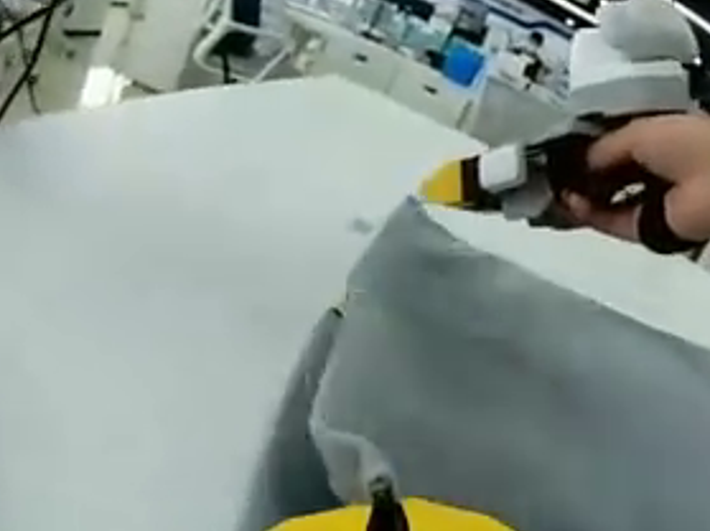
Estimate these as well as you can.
the point at 309,501 camera range (inches) = 6.2
more distant: the point at 642,522 or the point at 276,514 = point at 642,522
measured depth of the point at 617,456 (inches) = 9.4
depth of the point at 556,367 (inches) = 11.8
estimated depth of the point at 573,517 (inches) = 7.4
